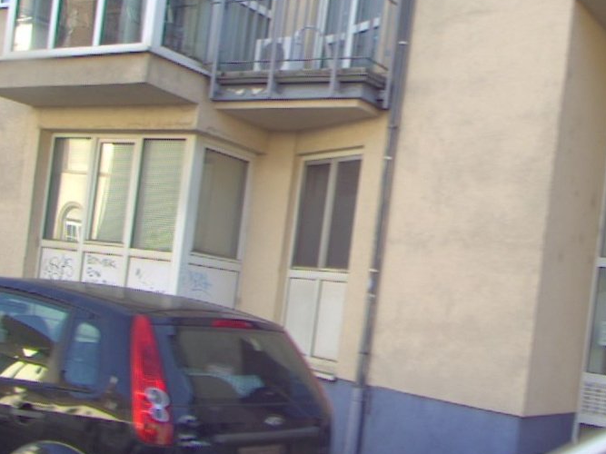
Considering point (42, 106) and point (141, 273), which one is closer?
point (141, 273)

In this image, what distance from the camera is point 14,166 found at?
1094 cm

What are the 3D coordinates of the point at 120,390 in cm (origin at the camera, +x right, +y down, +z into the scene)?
(-81, 72, 412)

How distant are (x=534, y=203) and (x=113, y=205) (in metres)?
4.92

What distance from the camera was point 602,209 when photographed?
796 centimetres

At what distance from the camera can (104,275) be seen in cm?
1006

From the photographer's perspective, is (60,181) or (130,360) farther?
(60,181)

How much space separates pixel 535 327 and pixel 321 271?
282 centimetres

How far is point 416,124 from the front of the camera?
322 inches

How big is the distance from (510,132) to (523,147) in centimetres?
20

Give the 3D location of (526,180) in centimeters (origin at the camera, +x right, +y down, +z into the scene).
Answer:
(181, -37, 715)

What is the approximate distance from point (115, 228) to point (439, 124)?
3.96 m

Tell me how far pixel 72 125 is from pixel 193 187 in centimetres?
183

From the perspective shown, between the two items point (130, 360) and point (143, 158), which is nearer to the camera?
point (130, 360)

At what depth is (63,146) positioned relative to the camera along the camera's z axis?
35.2 feet

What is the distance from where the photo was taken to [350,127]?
8985mm

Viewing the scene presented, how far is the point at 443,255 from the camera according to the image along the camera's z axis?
7651 mm

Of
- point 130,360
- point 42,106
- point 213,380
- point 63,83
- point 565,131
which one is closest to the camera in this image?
point 130,360

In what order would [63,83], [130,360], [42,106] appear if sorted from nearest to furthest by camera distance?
1. [130,360]
2. [63,83]
3. [42,106]

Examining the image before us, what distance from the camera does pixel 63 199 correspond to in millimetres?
10685

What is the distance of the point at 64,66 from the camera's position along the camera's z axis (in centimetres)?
947

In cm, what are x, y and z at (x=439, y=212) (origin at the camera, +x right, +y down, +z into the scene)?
(119, -12, 778)

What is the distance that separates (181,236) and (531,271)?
3.90 meters
